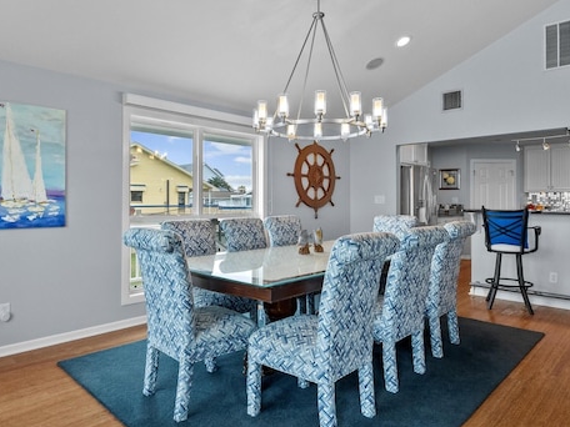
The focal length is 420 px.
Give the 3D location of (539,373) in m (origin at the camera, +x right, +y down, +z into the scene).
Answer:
(1.75, 1.10, 3.04)

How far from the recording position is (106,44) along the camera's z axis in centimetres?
326

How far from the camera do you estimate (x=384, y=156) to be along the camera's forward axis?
6171 mm

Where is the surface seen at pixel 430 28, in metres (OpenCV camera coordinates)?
(1.51, -1.93, 4.31)

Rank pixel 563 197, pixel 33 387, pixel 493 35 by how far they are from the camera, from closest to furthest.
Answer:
pixel 33 387 < pixel 493 35 < pixel 563 197

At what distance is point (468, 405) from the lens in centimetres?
257

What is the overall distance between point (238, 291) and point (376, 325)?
3.00 feet

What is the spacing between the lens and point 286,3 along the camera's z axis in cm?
334

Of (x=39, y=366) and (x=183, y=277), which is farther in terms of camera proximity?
(x=39, y=366)

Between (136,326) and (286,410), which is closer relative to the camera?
(286,410)

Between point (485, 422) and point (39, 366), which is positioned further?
point (39, 366)

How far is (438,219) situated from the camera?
8004 millimetres

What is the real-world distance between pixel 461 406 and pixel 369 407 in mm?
586

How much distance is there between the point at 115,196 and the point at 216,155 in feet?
4.53

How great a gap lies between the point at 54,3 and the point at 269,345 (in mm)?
2649

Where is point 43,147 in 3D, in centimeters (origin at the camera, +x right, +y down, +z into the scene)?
(-198, -54, 335)

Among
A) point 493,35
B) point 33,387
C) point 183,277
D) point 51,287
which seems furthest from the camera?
point 493,35

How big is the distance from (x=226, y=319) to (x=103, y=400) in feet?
2.93

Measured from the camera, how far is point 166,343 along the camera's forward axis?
241 cm

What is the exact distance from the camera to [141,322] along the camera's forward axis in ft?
13.6

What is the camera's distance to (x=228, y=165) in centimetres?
504

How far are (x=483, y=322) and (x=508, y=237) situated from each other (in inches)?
37.5

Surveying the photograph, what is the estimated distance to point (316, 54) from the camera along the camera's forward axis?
13.8ft
